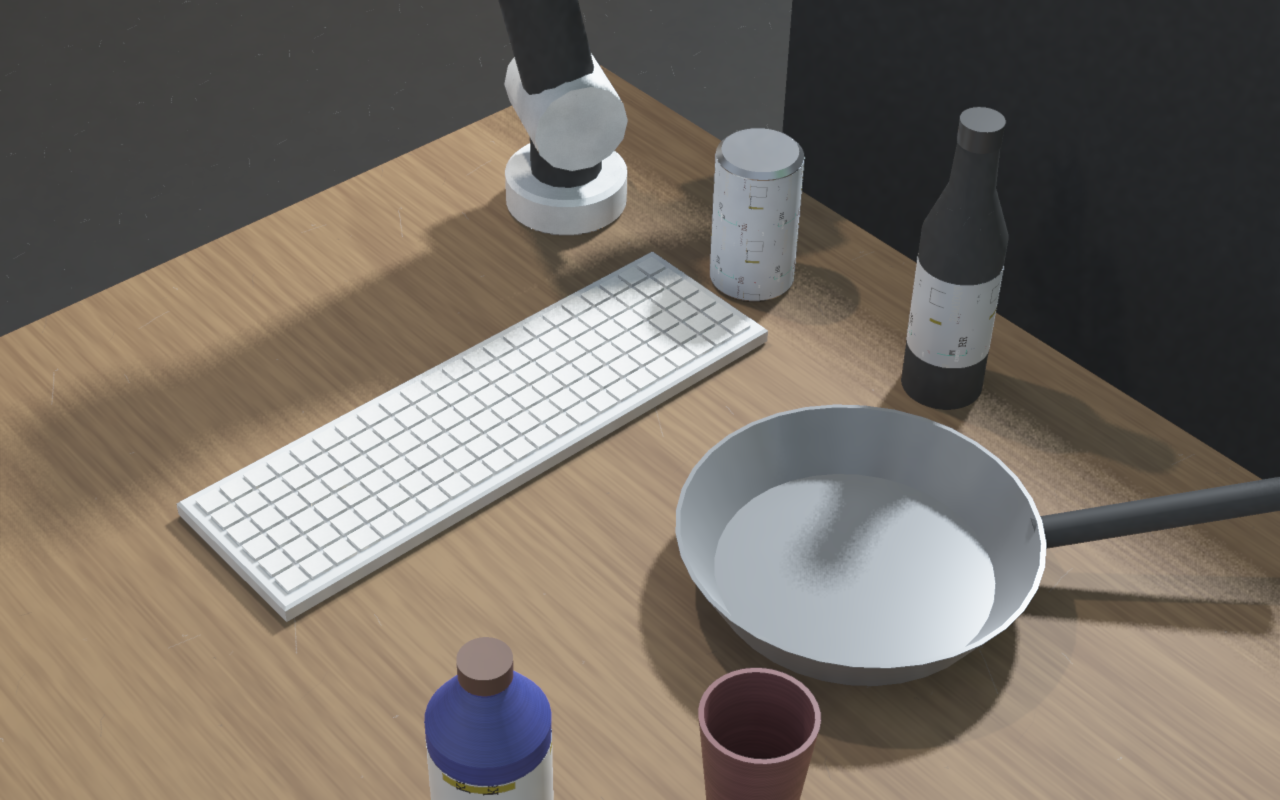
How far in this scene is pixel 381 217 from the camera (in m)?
1.59

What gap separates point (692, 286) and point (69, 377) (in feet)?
1.54

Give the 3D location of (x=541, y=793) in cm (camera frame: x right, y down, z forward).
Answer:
(-5.4, 21.7, 107.8)

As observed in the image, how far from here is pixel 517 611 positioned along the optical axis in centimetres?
127.0

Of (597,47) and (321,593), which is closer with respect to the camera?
(321,593)

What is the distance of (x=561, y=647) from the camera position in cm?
124.7

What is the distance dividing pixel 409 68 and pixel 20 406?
5.144 ft

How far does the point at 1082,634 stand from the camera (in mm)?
1262

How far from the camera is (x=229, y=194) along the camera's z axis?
264.9 cm

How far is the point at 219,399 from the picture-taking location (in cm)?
142.1

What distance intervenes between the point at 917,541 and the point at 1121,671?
161 millimetres

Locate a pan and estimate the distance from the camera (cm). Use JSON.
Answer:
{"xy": [887, 539], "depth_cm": 131.9}

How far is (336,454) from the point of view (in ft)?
4.44

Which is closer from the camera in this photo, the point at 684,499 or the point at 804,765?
the point at 804,765

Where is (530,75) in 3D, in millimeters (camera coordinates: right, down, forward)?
(-84, -249, 1499)

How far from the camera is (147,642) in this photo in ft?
4.08

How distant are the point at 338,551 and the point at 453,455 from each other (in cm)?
11.6

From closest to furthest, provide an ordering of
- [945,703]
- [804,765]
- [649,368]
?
[804,765] → [945,703] → [649,368]
